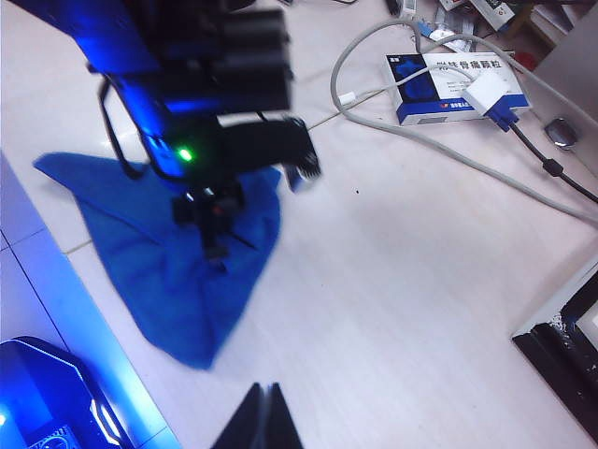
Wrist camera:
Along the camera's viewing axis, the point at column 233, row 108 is 26 cm out.
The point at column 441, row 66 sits 57 cm from the camera.
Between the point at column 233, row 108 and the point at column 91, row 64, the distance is 8 cm.
